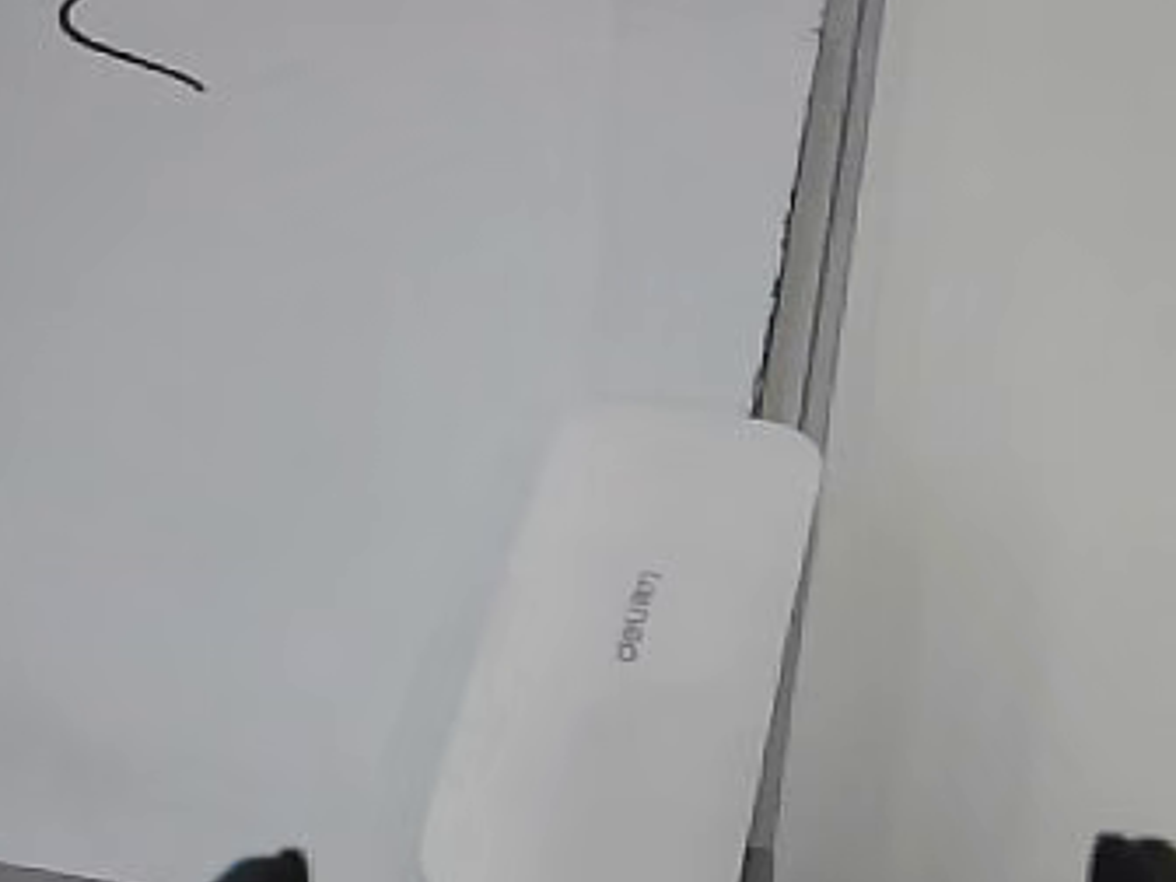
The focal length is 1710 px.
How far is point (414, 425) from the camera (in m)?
0.416
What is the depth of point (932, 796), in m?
0.378
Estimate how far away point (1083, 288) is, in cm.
47.7
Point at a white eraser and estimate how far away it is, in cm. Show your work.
Position in the image: (628, 684)
Opposite edges: (478, 651), (772, 713)
Size in the image = √((772 - 478)² + (713 - 651)²) = 300 px
True size ≈ 6.2 cm
Depth = focal length × true size / size in the image = 1710 × 6.2 / 300 = 35.3 cm
